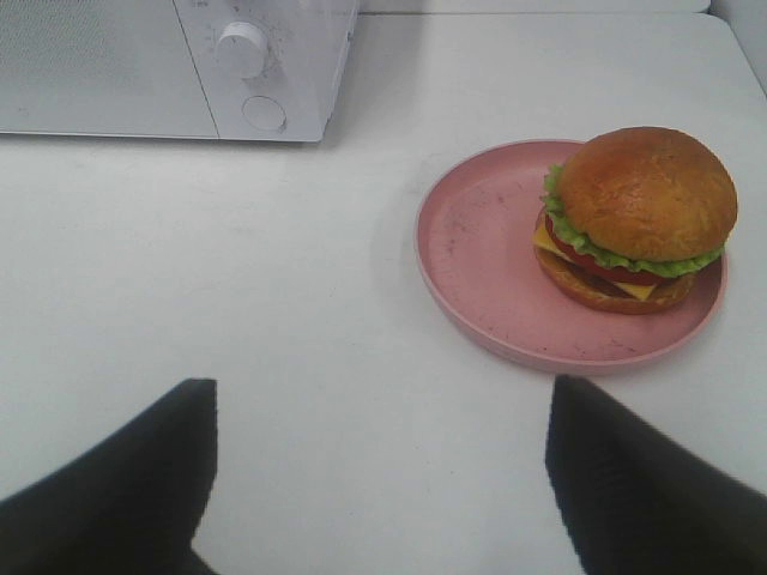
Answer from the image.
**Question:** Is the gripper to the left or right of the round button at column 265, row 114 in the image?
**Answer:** Right.

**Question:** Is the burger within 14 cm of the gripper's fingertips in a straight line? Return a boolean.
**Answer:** False

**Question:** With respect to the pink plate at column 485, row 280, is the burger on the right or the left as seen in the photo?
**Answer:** Right.

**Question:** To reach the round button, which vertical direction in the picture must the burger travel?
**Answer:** Up.

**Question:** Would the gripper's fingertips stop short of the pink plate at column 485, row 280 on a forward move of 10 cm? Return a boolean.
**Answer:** True

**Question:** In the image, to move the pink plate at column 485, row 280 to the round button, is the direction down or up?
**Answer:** Up.

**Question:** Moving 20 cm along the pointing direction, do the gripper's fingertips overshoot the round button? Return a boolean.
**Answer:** False

